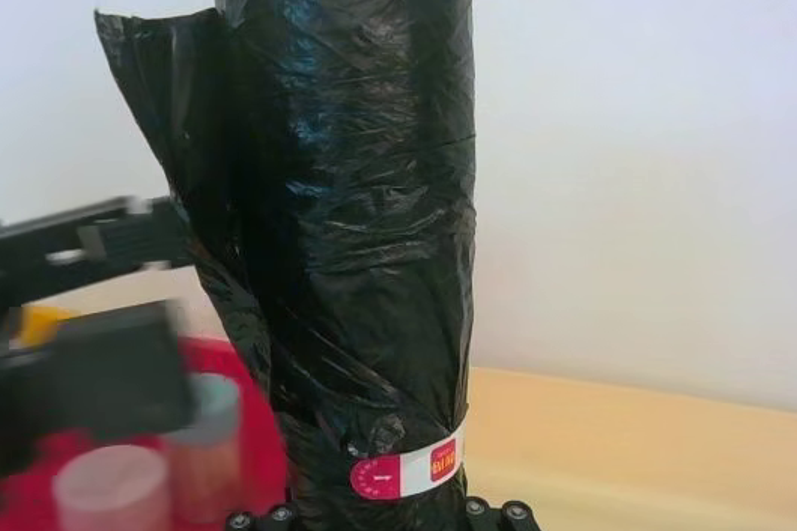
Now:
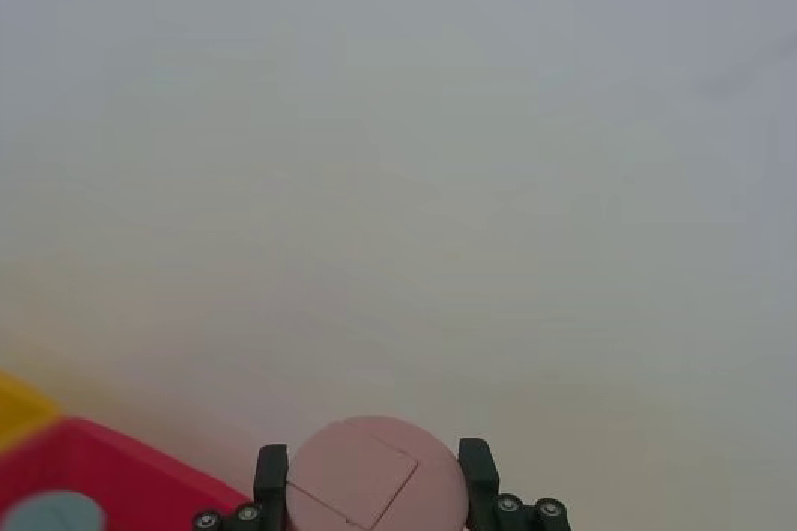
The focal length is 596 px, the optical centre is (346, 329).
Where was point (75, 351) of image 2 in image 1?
[168, 295]
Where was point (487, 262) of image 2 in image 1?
[548, 117]
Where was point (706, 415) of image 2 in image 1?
[759, 211]
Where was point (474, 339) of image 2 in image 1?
[544, 190]
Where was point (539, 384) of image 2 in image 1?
[608, 218]
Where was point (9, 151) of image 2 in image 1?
[88, 118]
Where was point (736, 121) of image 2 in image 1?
out of view
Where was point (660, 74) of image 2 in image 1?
out of view
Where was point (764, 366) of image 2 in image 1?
out of view
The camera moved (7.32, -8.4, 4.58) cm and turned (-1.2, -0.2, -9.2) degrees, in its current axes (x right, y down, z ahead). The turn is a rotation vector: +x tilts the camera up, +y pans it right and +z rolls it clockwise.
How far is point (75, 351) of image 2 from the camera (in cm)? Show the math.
Match in image 1: (168, 295)
Lens distortion: small
With the camera's turn undone = (168, 295) rotated by (1.2, 0.2, 9.2) degrees = (179, 255)
Parallax in x = 179 - 75 = 104 px
Pixels from centre = 179 - 346 = -167 px
Depth = (focal length × move right - pixels from centre × move ahead) / parallax = (596 × 7.32 - (-167) × 4.58) / 104 = (4362.72 - (-764.86)) / 104 = 5127.58 / 104 = 49.3 cm
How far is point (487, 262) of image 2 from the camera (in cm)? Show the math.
Match in image 1: (548, 117)
Lens distortion: small
With the camera's turn undone = (548, 117) rotated by (1.2, 0.2, 9.2) degrees = (584, 138)
Parallax in y = 138 - 262 = -124 px
Pixels from centre = 138 - 329 = -191 px
Depth = (focal length × move down - pixels from centre × move ahead) / parallax = (596 × (-8.4) - (-191) × 4.58) / (-124) = (-5006.4 - (-874.78)) / (-124) = -4131.62 / (-124) = 33.3 cm
